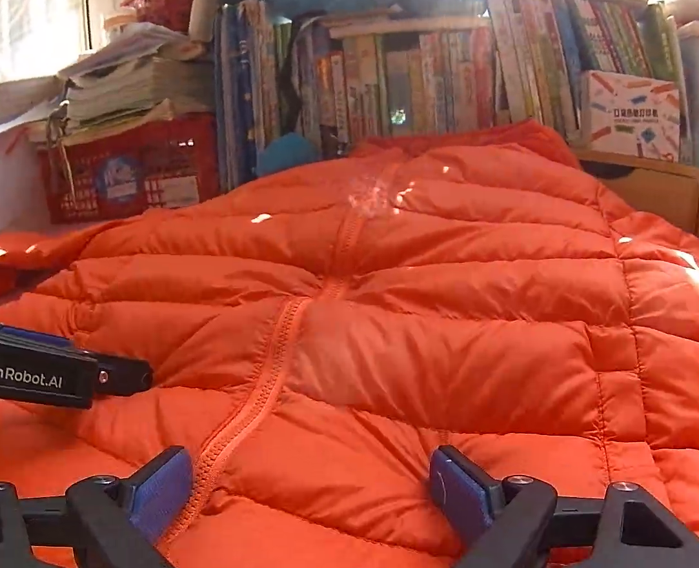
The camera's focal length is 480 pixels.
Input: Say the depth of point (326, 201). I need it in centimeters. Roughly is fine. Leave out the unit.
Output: 34
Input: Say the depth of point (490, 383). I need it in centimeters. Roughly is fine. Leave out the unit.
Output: 17
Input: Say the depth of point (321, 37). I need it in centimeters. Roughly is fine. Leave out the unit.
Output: 56
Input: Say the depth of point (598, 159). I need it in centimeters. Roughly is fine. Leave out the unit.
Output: 48
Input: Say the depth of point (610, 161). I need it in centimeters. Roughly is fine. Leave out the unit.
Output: 47
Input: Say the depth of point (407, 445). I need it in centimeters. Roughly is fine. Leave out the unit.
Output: 16
